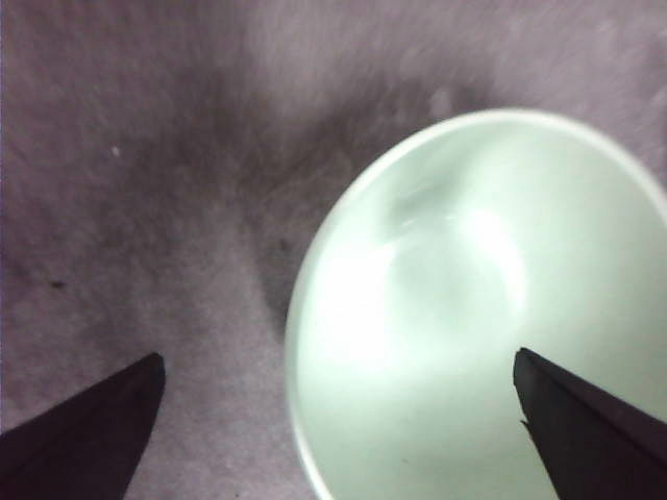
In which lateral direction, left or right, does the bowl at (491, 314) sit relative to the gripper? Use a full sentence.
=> Compared with the jaws, the bowl at (491, 314) is off to the right.
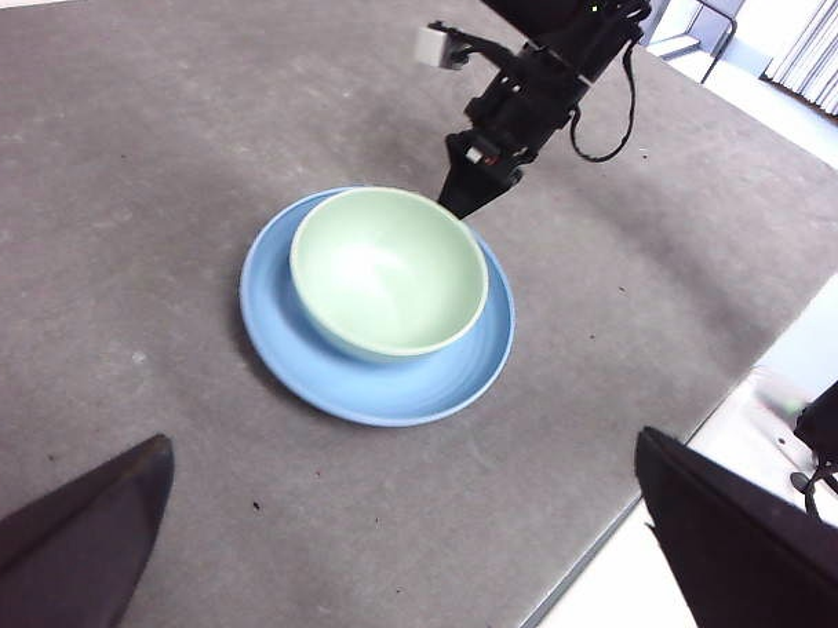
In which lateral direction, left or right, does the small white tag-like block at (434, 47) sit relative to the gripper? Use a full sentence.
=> Compared with the jaws, the small white tag-like block at (434, 47) is off to the right.
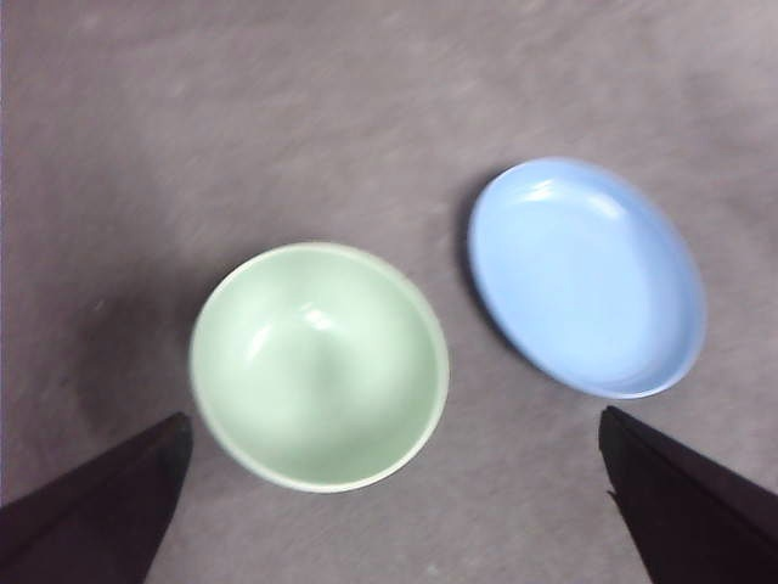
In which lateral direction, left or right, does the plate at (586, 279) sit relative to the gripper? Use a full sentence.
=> Compared with the jaws, the plate at (586, 279) is off to the right.
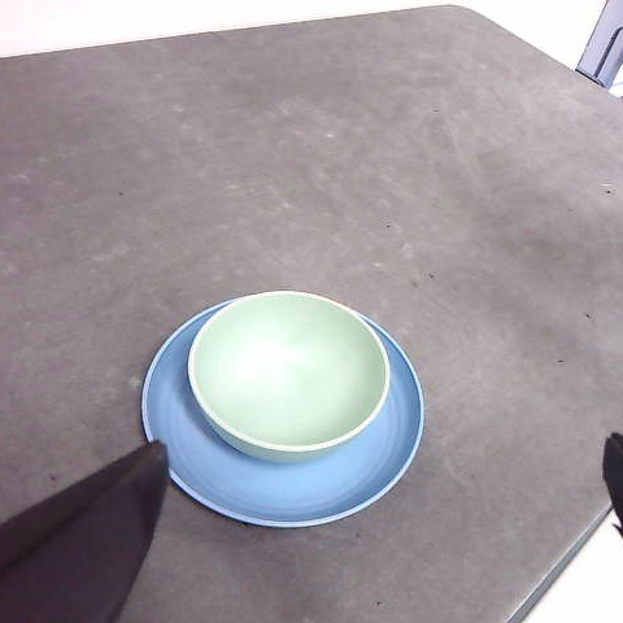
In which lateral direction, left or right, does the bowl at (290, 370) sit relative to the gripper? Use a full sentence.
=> Compared with the jaws, the bowl at (290, 370) is off to the left.
